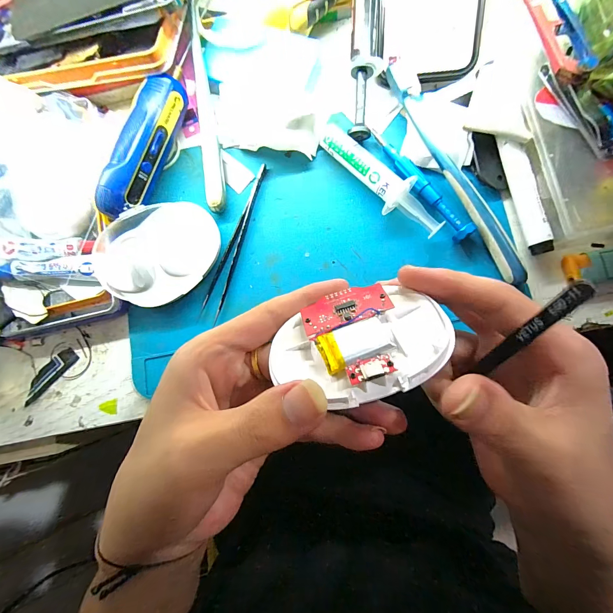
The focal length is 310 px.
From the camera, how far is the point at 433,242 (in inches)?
9.01

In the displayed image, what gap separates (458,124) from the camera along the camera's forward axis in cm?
22.7

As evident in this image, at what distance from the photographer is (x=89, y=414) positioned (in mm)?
239

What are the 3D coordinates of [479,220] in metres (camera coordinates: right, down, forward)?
(0.120, -0.060, 0.216)

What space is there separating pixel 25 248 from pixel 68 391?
0.115 metres

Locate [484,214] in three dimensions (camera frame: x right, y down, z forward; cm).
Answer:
(12.4, -6.4, 21.6)

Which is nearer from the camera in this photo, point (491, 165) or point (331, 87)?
point (491, 165)

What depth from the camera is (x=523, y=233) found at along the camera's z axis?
0.220 meters

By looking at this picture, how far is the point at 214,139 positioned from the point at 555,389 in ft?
0.887

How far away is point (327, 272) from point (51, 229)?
0.218 meters

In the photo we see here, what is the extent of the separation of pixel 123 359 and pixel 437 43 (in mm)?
339

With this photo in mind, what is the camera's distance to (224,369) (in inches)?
6.23

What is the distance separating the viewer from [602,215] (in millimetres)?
196

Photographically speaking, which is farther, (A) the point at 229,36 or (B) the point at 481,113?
(A) the point at 229,36

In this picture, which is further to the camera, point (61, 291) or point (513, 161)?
point (61, 291)

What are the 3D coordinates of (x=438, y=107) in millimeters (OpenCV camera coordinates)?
(98, -147, 230)

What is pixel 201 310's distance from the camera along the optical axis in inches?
9.37

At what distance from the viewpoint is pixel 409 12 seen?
23.1 centimetres

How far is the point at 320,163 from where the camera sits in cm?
24.7

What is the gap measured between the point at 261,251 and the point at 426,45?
7.80 inches

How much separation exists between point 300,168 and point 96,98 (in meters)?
0.186
